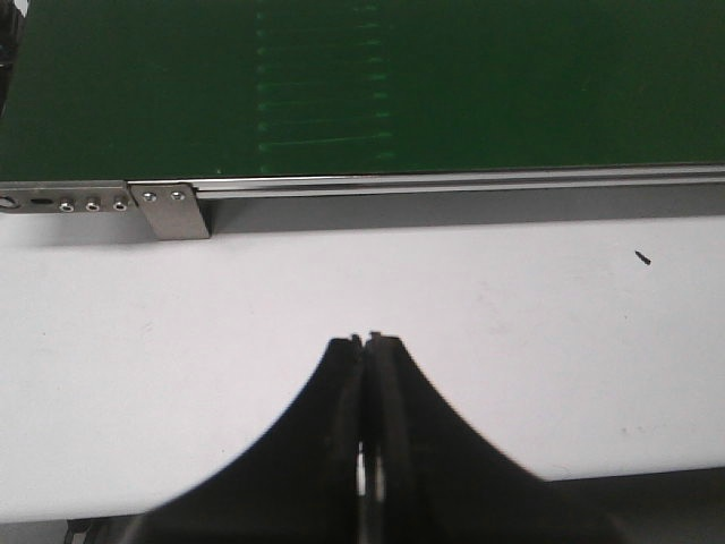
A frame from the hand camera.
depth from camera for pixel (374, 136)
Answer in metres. 0.340 metres.
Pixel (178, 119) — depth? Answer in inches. 13.2 inches.
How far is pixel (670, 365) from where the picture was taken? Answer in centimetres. 35.9 centimetres.
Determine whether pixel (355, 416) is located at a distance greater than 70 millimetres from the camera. Yep.
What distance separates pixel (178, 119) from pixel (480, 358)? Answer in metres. 0.238 metres.
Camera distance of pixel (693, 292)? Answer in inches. 15.1 inches.
